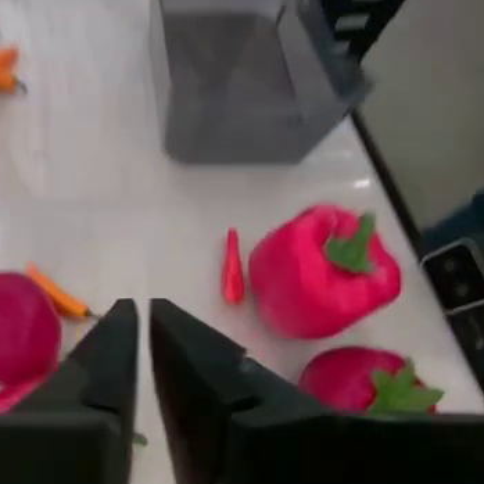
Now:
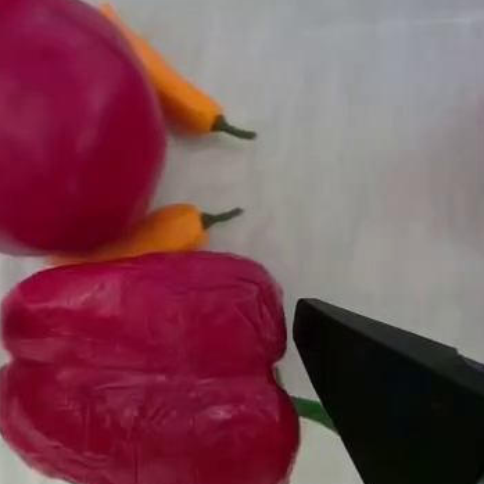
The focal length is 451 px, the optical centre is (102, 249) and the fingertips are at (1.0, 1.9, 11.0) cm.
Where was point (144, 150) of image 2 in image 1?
[49, 332]
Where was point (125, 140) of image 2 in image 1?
[41, 330]
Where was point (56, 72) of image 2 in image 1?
[11, 306]
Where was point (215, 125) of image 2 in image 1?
[85, 313]
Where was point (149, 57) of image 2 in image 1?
[50, 287]
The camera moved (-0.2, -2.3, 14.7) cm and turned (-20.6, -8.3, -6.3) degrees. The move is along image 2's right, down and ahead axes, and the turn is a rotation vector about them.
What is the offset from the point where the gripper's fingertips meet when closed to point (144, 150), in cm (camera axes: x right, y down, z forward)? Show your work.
In image 1: (49, 332)
Lens distortion: small
Without the rotation = (49, 332) rotated by (20.6, 8.3, 6.3) degrees = (115, 165)
Shift in x = 115 - 144 = -29 px
Pixels from centre = 115 - 102 = 13 px
Depth = (focal length * move right - pixels from centre * move ahead) / shift = (451 * (-0.2) - 13 * 14.7) / (-29) = (-90.2 - 191.1) / (-29) = -281.3 / (-29) = 9.7 cm
Right of the camera = (x - centre x) * depth / focal length = (144 - 102) * 9.7 / 451 = 0.9 cm
Down from the camera = (y - centre y) * depth / focal length = (150 - 249) * 9.7 / 451 = -2.1 cm
From the fingertips = (right, down, depth) - fingertips = (0.9, -2.1, 9.7) - (1.0, 1.9, 11.0) = (-0.1, -4.0, -1.3) cm
Between the fingers? no
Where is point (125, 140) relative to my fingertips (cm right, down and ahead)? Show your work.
In image 1: (41, 330)
Lens distortion: small
Without the rotation = (41, 330) rotated by (20.6, 8.3, 6.3) degrees = (108, 163)
Shift in y = 163 - 140 = 23 px
Pixels from centre = 163 - 249 = -86 px
Depth = (focal length * move down - pixels from centre * move ahead) / shift = (451 * (-2.3) - (-86) * 14.7) / 23 = (-1037.3 - (-1264.2)) / 23 = 226.9 / 23 = 9.9 cm
Right of the camera = (x - centre x) * depth / focal length = (125 - 102) * 9.9 / 451 = 0.5 cm
Down from the camera = (y - centre y) * depth / focal length = (140 - 249) * 9.9 / 451 = -2.4 cm
From the fingertips = (right, down, depth) - fingertips = (0.5, -2.4, 9.9) - (1.0, 1.9, 11.0) = (-0.5, -4.3, -1.1) cm
Between the fingers? no
